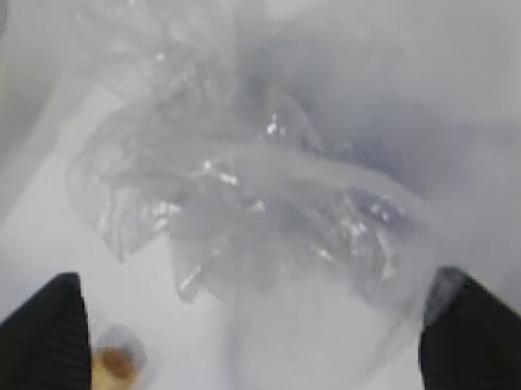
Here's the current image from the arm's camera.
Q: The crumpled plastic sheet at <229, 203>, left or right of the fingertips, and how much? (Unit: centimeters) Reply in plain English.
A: Probably 0.5 centimeters to the left.
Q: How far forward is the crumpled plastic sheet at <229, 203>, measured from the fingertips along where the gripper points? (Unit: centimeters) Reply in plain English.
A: Around 3.8 centimeters forward.
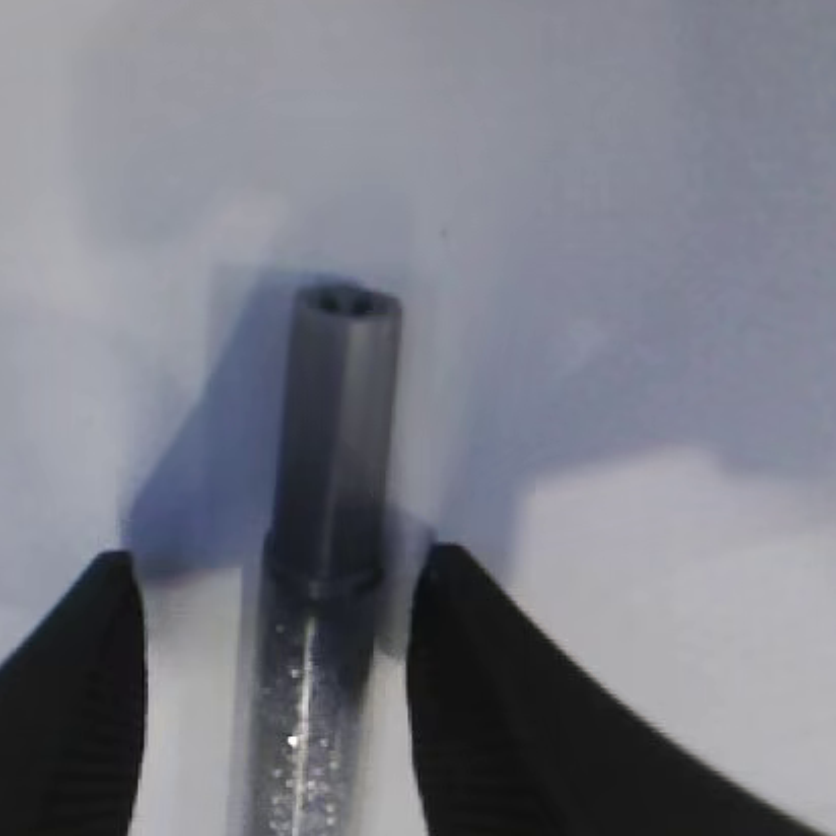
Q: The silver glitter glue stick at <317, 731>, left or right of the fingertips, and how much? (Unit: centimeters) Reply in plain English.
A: Probably 0.5 centimeters to the right.
